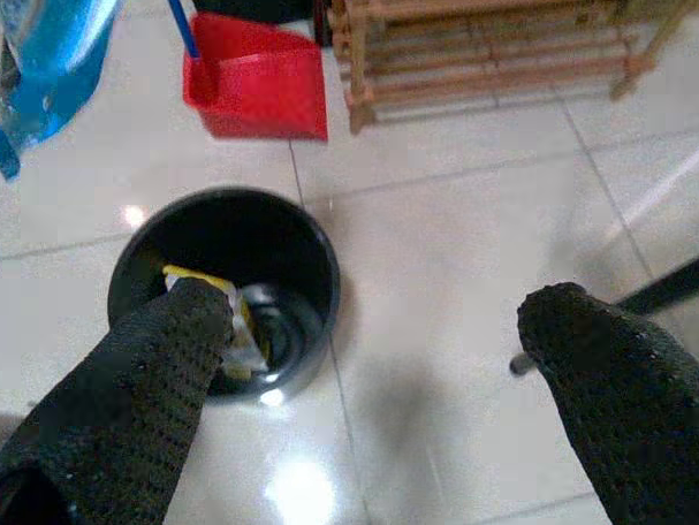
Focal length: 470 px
In camera coordinates, the surface at (318, 446) has a depth of 26 inches.
Out of the surface at (488, 470) and the surface at (356, 249), closest to the camera is the surface at (488, 470).
Seen from the camera, the surface at (236, 479) lies at a depth of 25 inches.
Seen from the camera, of the surface at (388, 432) and the surface at (637, 360) the further one is the surface at (388, 432).
The depth of the surface at (481, 375) is 27 inches.
